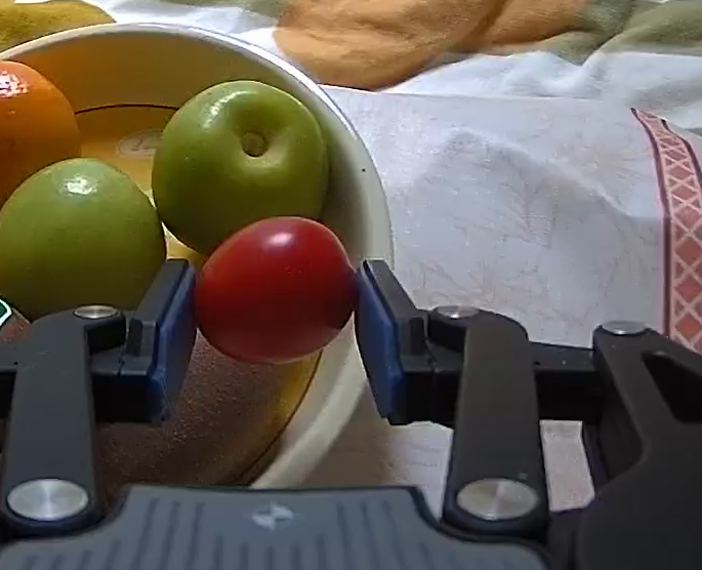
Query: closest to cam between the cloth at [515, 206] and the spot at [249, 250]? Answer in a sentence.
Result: Pretty sure it's the spot at [249, 250].
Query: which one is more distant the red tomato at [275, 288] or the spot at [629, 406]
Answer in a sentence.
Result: It would be the red tomato at [275, 288].
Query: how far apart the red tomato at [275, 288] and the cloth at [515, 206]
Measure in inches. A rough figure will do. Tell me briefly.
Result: ~6 inches
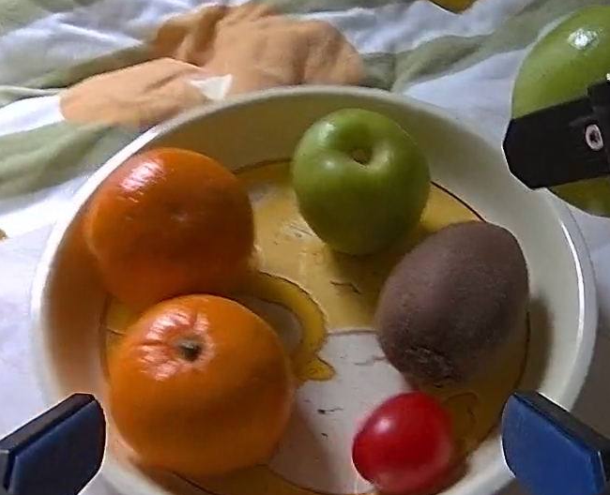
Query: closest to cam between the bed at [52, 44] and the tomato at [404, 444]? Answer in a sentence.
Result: Pretty sure it's the tomato.
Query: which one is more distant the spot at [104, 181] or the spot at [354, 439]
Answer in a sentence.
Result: It would be the spot at [104, 181].
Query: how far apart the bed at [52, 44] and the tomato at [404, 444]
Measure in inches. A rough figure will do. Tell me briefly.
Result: ~25 inches
